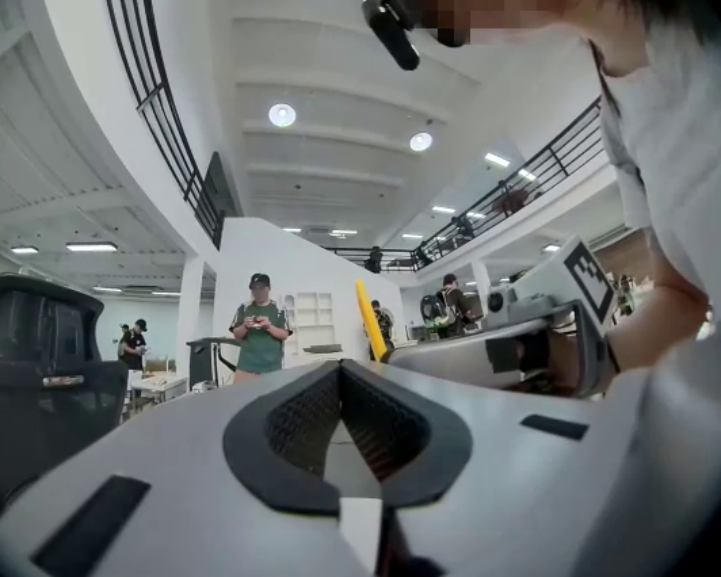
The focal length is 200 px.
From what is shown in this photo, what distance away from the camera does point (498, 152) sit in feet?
14.925

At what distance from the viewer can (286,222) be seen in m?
7.191

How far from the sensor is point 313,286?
3.940 meters

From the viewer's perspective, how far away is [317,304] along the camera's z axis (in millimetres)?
3850

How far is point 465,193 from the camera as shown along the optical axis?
613.2 centimetres

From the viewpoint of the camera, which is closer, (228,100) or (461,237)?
(228,100)

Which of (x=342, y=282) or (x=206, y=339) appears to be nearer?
(x=206, y=339)

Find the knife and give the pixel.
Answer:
(372, 323)

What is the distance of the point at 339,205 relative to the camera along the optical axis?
6.776m

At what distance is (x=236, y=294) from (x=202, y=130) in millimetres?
3073

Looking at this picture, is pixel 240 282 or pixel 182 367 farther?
pixel 240 282

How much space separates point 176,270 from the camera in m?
3.247

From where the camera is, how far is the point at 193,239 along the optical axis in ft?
7.539

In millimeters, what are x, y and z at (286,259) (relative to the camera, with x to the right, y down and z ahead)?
(-1477, -573, 3880)

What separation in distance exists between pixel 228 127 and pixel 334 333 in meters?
4.832

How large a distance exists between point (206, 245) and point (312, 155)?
3818 mm

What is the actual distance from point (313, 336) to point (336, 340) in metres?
0.449

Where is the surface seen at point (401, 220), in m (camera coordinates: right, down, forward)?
(1.535, -2.467, 7.128)
